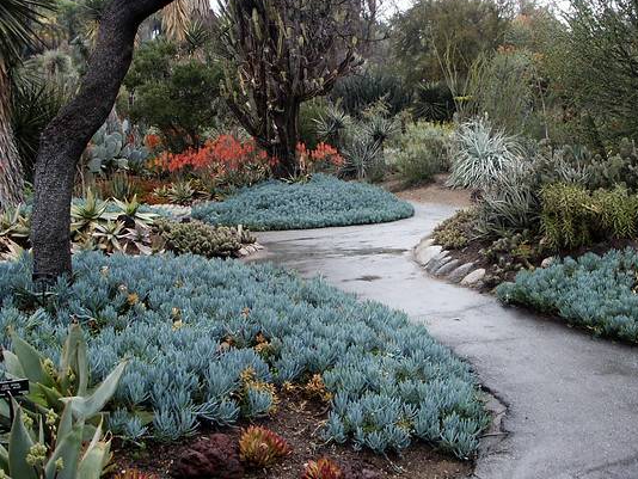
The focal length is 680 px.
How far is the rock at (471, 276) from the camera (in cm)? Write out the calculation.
Edge pixels: (460, 284), (485, 269)
Real size ≈ 29.2 cm
Size in the image = √((485 − 460)² + (284 − 269)²) = 29 px
Depth = focal length × real size ÷ size in the image = 680 × 29.2 ÷ 29 = 684.7 cm
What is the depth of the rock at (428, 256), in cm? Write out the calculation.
Edge pixels: (415, 251), (441, 251)
Real size ≈ 31.5 cm
Size in the image = 441 − 415 = 26 px
Depth = focal length × real size ÷ size in the image = 680 × 31.5 ÷ 26 = 823.8 cm
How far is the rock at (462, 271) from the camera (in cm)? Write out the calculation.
Edge pixels: (449, 280), (474, 263)
Real size ≈ 32.4 cm
Size in the image = √((474 − 449)² + (280 − 263)²) = 30 px
Depth = focal length × real size ÷ size in the image = 680 × 32.4 ÷ 30 = 734.4 cm
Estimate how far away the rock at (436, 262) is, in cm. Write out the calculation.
Edge pixels: (426, 271), (449, 252)
Real size ≈ 33.3 cm
Size in the image = √((449 − 426)² + (271 − 252)²) = 30 px
Depth = focal length × real size ÷ size in the image = 680 × 33.3 ÷ 30 = 754.8 cm
